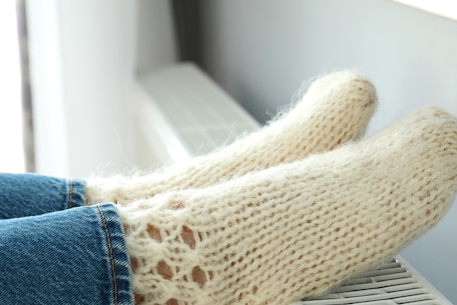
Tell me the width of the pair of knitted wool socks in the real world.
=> 115 millimeters
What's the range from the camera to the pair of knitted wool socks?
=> 905 millimeters
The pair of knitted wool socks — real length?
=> 250 millimeters
